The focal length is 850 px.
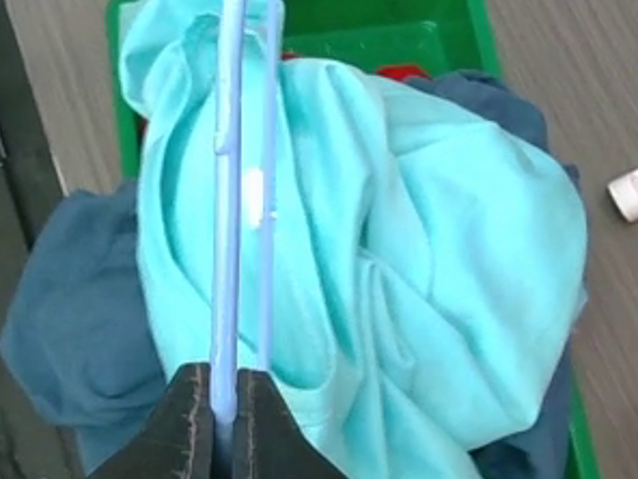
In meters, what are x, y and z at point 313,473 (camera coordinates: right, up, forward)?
(-0.001, -0.026, 0.094)

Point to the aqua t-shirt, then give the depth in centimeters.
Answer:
[414,264], 37.0 centimeters

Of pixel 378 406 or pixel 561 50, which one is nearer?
pixel 378 406

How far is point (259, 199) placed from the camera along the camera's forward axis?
35.1cm

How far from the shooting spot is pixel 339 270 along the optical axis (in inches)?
13.56

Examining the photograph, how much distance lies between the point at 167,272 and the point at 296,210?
0.223 ft

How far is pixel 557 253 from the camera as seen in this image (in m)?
0.387

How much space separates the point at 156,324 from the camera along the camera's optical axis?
380 millimetres

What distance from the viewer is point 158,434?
0.106 metres

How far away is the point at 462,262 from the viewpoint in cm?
37.5

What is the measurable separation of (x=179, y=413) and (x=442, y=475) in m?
0.280

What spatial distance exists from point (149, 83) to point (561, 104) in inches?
12.26

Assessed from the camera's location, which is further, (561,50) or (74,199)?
(561,50)

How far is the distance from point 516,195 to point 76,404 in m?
0.234

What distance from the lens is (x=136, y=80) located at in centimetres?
46.1

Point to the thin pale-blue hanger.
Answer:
(244, 91)

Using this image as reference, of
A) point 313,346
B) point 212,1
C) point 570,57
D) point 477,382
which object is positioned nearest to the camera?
point 313,346

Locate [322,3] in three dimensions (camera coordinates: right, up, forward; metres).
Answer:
(0.001, 0.161, 0.589)

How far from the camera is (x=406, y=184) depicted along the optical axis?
1.273 ft
